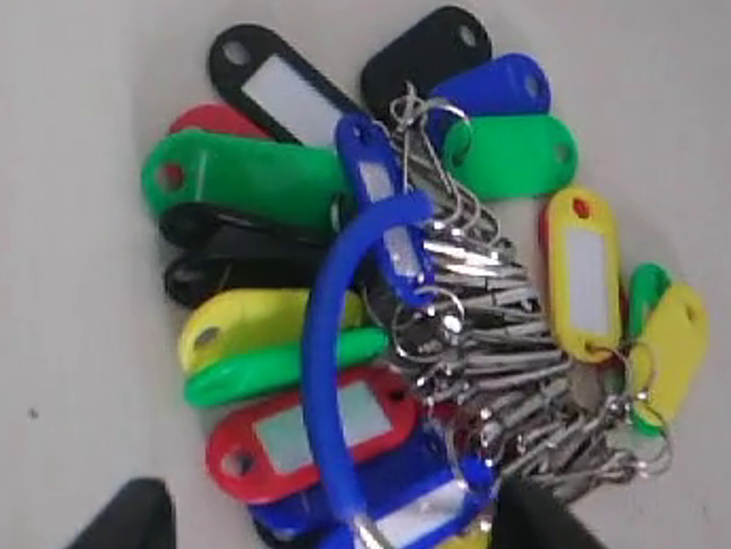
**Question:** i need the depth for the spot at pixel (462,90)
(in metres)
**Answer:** 0.265 m

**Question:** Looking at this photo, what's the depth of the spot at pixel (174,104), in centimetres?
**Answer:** 23.4 cm

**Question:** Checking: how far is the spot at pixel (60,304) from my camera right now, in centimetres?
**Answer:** 21.0 cm

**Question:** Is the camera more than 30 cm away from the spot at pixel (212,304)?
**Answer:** no

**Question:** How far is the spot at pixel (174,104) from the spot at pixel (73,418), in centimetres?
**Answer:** 7.4 cm

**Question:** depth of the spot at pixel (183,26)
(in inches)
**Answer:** 9.4 in

